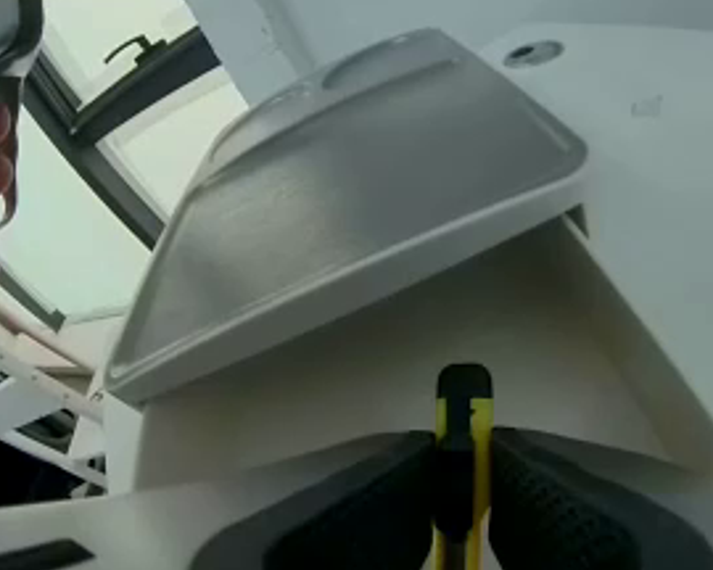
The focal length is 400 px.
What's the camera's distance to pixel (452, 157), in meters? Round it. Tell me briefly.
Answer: Measured from the camera, pixel (452, 157) is 0.15m away.
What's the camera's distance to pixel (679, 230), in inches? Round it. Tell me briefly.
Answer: The camera sees pixel (679, 230) at a depth of 6in.
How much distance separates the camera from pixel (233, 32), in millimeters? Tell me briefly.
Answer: Relative to the camera, pixel (233, 32) sits at a depth of 519mm.
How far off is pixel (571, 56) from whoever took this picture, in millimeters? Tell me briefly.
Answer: Measured from the camera, pixel (571, 56) is 306mm away.
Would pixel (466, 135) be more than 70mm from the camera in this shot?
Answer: yep
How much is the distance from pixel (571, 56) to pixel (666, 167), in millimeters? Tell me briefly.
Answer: The segment joining pixel (571, 56) and pixel (666, 167) has a length of 203mm.
